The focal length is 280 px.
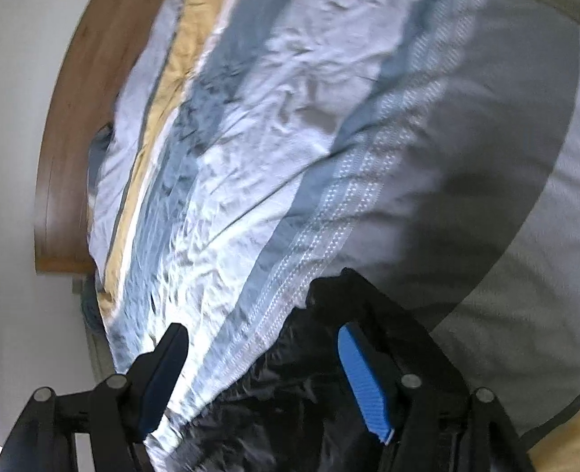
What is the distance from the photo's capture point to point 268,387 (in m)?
0.215

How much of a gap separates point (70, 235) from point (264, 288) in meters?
1.522

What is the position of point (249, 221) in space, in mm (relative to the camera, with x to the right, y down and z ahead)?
(-72, -26, 482)

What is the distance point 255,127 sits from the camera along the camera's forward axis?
1.616 feet

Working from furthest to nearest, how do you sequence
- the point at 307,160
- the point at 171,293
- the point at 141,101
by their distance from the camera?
the point at 141,101
the point at 171,293
the point at 307,160

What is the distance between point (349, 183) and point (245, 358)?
35.1cm

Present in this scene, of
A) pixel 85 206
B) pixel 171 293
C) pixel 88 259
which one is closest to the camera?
pixel 171 293

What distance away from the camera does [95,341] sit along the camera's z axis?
153.6cm

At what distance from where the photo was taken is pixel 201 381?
558mm

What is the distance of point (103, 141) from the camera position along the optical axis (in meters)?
1.057

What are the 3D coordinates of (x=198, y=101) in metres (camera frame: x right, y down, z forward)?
(-0.259, -0.400, 0.703)

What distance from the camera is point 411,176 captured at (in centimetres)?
28.6

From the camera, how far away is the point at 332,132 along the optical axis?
364 millimetres

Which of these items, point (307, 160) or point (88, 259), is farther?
point (88, 259)

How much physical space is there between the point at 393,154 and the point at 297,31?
35.8 cm

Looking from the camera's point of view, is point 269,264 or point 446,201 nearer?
point 446,201

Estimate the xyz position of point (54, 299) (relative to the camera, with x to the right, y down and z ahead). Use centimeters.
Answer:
(-171.3, 44.0, 142.4)

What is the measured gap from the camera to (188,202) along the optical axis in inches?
25.82

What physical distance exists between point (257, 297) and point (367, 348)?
372 millimetres

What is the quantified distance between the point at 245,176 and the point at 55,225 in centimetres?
144.1

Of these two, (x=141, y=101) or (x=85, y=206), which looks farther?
(x=85, y=206)

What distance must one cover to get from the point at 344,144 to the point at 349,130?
2.0 cm

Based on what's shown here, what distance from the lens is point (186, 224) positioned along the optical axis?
0.653m
